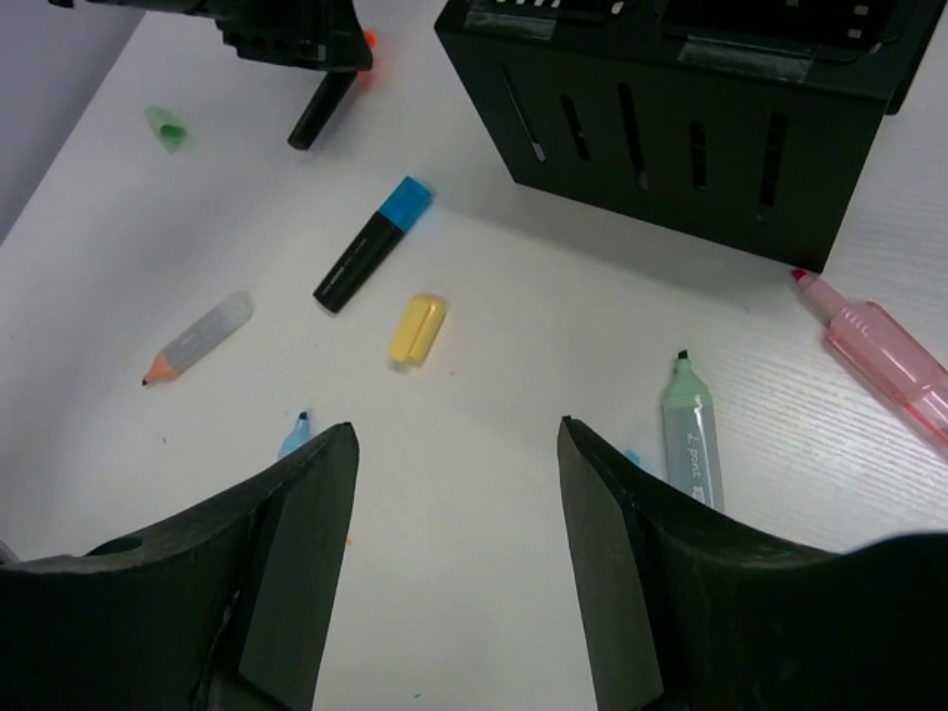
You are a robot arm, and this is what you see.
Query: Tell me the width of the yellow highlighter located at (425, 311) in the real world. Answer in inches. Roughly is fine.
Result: 1 inch
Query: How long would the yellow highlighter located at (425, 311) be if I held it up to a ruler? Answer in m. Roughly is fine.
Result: 0.04 metres
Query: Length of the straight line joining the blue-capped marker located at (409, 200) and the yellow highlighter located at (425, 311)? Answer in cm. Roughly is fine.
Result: 8 centimetres
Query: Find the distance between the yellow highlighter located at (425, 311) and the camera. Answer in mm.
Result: 357 millimetres
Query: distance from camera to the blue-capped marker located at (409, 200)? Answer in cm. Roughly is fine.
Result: 39 centimetres
